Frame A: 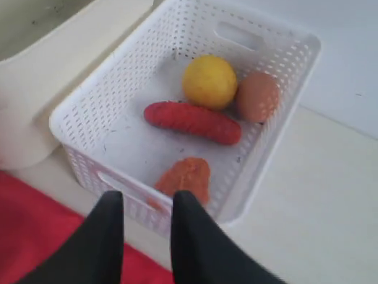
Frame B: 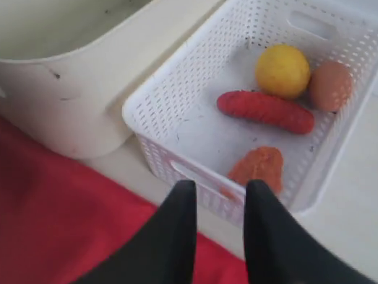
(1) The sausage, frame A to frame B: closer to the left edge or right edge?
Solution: right edge
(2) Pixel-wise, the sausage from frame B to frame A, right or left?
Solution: left
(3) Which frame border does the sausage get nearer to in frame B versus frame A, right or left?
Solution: right
